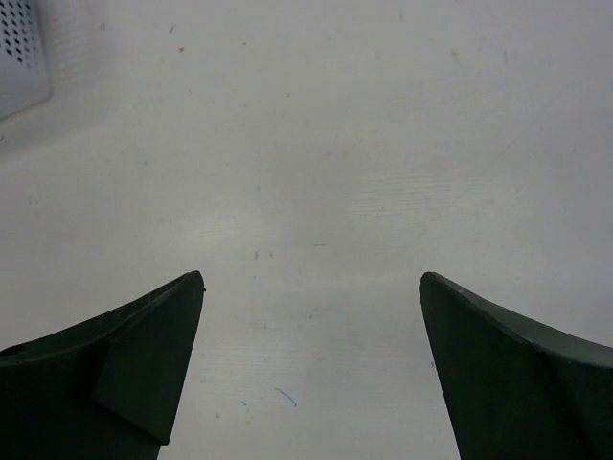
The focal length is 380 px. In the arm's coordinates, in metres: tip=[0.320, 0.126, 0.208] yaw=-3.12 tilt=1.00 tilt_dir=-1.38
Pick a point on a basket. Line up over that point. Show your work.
Basket: at (24, 77)
Where the gripper would land: (367, 278)
Error right in the image ≈ -0.349 m
Error up in the image ≈ 0.208 m
Image right, in the arm's axes = (cos(yaw), sin(yaw)) = (cos(-3.12), sin(-3.12)) = (-1.000, -0.022)
Image up, in the arm's axes = (-sin(yaw), cos(yaw)) = (0.022, -1.000)
Move = error right × image right + error up × image up = -0.349 × (-1.000, -0.022) + 0.208 × (0.022, -1.000) = (0.354, -0.200) m
Target = tip + move = (0.320, 0.126) + (0.354, -0.200) = (0.674, -0.074) m
Length of the move = √(0.354² + (-0.200)²) = 0.407 m
Lined up before the move (within 0.02 m)? 0.407 ≥ 0.02, so no
